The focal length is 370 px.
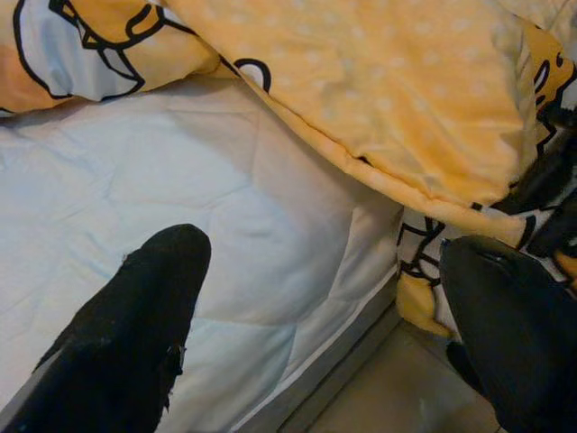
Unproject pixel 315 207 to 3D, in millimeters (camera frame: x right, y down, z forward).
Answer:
(19, -9, 302)

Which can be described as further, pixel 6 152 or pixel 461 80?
pixel 6 152

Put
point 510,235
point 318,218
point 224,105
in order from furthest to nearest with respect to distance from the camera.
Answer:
point 224,105, point 318,218, point 510,235

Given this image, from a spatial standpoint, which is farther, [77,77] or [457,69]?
[77,77]

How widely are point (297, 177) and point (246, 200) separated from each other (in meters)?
0.05

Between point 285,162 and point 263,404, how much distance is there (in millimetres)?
202

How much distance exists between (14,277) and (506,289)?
326mm

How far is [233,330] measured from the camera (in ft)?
0.90

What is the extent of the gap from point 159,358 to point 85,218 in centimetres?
26.9

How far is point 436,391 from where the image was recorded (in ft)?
2.74

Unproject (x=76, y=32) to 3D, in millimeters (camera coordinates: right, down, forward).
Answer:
(-193, -167, 327)

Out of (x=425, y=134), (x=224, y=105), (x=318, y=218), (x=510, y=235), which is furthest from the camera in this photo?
(x=224, y=105)

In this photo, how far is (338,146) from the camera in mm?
268

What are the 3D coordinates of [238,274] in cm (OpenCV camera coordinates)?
(-4.1, 4.3, 28.0)

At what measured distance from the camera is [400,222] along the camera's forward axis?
357 mm

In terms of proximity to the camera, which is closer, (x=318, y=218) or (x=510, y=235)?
(x=510, y=235)

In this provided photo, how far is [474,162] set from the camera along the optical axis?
248 mm

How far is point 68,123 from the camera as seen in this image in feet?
1.17

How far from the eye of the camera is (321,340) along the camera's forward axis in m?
0.33

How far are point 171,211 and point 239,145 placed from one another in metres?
0.08

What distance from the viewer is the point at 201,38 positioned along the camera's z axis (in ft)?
1.05

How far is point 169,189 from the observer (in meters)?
0.30
